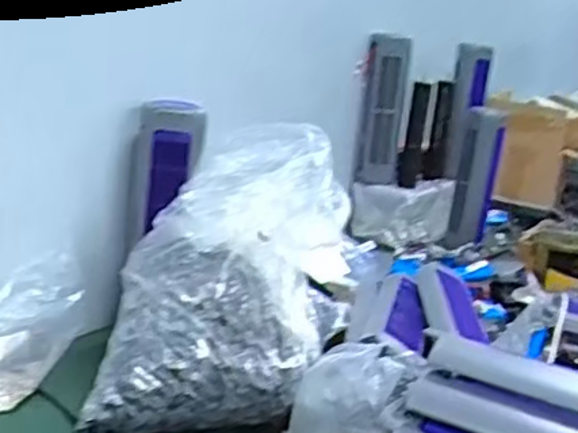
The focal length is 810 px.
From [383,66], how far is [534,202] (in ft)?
2.544

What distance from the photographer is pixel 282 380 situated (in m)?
0.830

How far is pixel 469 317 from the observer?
1.021 meters

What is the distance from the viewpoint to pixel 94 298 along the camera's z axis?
1.099 meters

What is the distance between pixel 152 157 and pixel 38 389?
12.76 inches

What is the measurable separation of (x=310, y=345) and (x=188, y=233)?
0.199m

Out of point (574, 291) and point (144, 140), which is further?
point (574, 291)

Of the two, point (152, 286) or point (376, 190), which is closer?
point (152, 286)

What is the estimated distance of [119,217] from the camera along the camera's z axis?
3.620ft

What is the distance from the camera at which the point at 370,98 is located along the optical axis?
169.1 centimetres

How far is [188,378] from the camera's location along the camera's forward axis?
832 mm

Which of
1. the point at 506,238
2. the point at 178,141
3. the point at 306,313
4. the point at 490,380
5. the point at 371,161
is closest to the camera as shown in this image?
the point at 490,380

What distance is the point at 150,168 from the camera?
1.070 meters

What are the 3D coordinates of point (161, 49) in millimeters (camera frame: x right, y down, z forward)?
(-268, -353, 1726)

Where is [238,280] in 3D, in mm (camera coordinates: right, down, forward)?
(-53, 69, 870)

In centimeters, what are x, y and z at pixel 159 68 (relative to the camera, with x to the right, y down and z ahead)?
(-27.9, -31.8, 175.7)

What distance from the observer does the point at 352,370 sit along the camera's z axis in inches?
28.77

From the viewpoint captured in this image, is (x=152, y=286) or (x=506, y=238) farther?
(x=506, y=238)

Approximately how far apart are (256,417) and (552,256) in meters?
0.772

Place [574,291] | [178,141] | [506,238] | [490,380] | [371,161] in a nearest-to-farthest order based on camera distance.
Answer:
[490,380] < [178,141] < [574,291] < [371,161] < [506,238]

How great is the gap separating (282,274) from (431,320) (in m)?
0.270

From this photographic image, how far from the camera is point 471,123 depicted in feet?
5.524

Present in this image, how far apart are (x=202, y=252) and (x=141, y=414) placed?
0.189 meters
